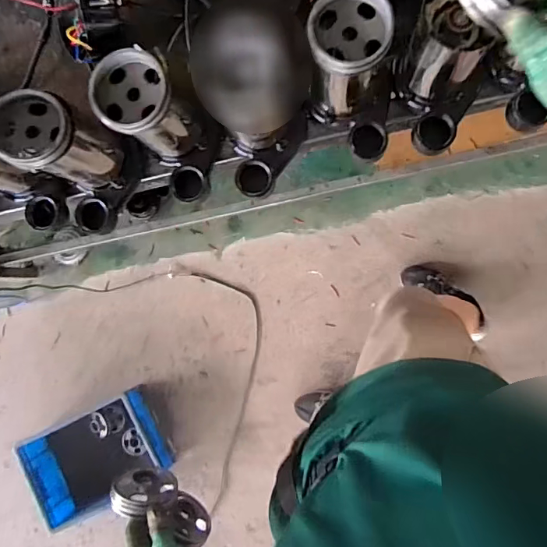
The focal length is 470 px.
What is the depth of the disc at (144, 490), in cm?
65.2
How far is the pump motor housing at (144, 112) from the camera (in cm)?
60.4
